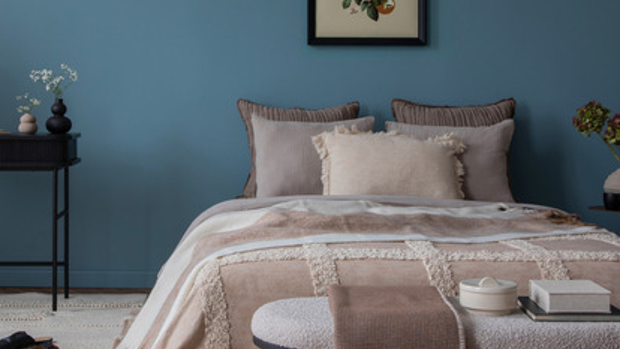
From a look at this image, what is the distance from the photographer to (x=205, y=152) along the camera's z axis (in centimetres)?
554

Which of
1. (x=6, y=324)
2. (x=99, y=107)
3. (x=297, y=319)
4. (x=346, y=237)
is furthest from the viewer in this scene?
(x=99, y=107)

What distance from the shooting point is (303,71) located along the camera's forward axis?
5546 millimetres

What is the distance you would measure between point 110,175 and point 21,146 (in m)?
0.78

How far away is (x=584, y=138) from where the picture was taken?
5.68 meters

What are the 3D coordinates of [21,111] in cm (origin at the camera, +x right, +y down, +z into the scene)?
(-152, -33, 539)

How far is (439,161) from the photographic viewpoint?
4.85 meters

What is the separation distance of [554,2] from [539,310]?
10.4ft

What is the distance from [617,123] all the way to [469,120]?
0.71 m

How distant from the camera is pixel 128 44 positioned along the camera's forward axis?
17.9 ft

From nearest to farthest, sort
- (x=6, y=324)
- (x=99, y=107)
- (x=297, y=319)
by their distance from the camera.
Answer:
(x=297, y=319)
(x=6, y=324)
(x=99, y=107)

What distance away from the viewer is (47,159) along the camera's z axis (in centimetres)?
482

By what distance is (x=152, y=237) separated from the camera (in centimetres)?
555

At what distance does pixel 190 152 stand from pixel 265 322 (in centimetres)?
282

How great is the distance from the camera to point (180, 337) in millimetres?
3152

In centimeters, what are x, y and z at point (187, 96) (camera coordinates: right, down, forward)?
(-65, -41, 551)

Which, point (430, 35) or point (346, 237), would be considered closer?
point (346, 237)

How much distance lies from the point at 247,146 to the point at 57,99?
42.1 inches

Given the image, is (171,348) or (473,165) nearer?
(171,348)

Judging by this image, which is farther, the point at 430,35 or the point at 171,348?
the point at 430,35

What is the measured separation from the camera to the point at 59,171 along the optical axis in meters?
5.55

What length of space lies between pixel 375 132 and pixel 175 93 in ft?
3.50

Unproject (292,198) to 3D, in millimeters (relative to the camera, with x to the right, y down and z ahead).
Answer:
(-78, 106, 4648)
